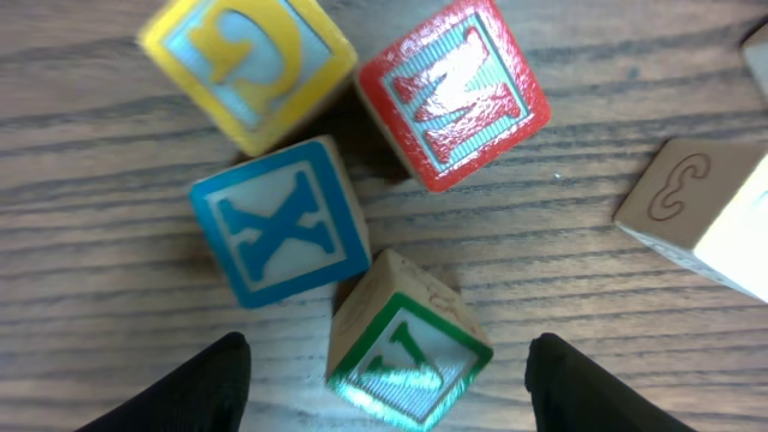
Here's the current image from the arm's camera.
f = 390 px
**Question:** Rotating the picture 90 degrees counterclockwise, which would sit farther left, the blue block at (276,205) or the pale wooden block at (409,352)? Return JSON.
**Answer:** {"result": "the blue block"}

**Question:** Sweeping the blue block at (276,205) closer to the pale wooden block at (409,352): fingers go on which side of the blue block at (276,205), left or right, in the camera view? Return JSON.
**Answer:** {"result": "left"}

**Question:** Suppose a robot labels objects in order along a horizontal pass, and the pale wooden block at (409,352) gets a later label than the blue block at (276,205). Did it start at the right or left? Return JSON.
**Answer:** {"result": "left"}

